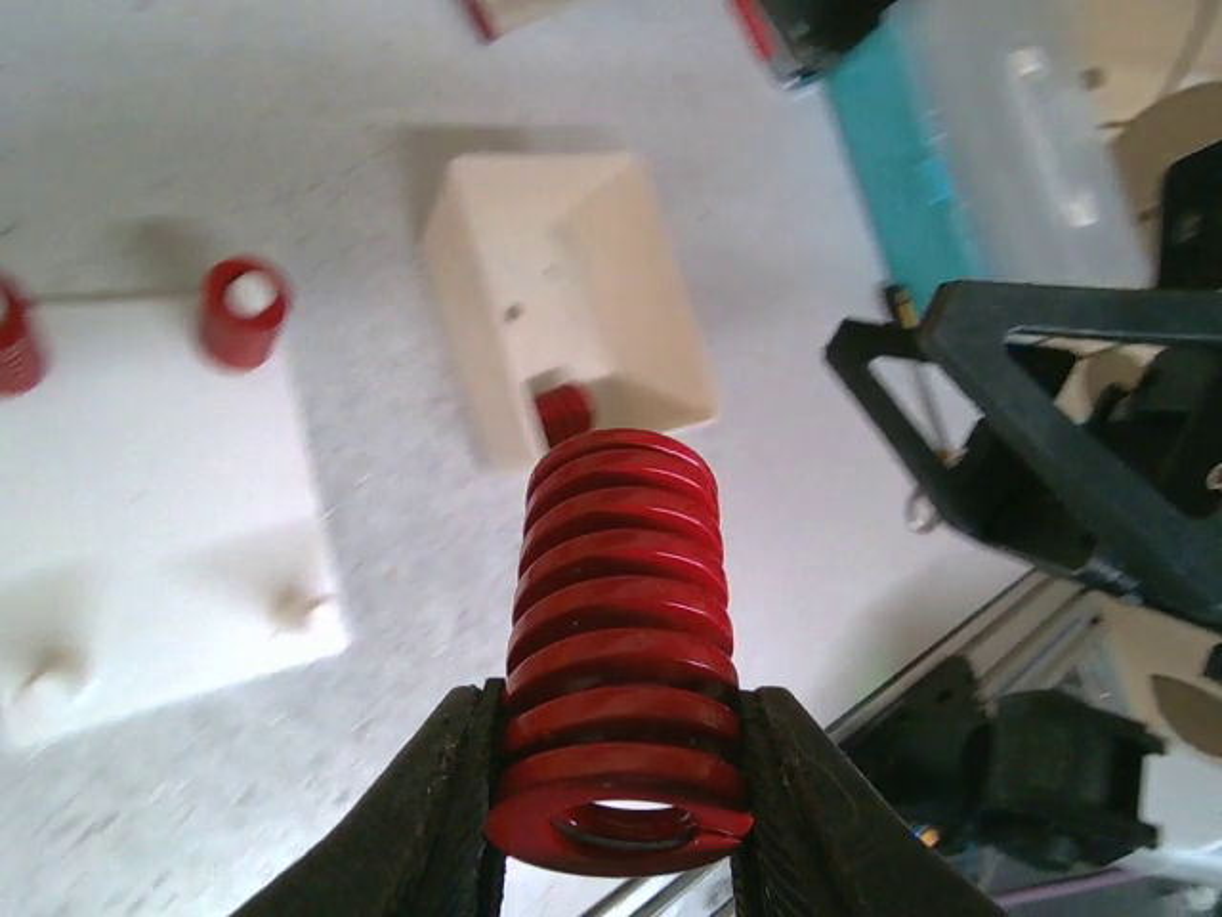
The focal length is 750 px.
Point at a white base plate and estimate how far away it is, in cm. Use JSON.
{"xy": [167, 574], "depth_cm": 28.8}
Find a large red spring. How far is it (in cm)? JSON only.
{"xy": [621, 782], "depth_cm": 7.5}
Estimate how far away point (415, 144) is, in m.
0.393
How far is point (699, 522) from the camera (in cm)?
10.4
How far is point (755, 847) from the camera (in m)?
0.083
